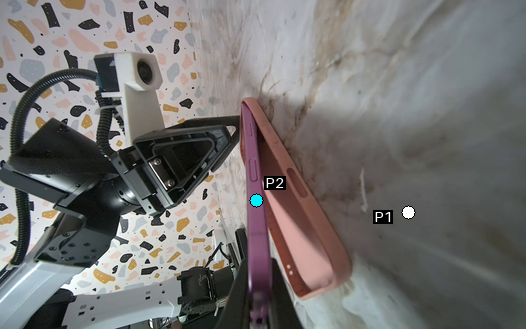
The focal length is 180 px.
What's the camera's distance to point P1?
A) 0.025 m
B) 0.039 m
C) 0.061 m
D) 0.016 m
C) 0.061 m
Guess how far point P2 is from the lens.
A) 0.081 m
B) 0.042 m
A) 0.081 m
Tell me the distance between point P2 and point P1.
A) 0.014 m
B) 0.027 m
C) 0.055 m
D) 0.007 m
C) 0.055 m
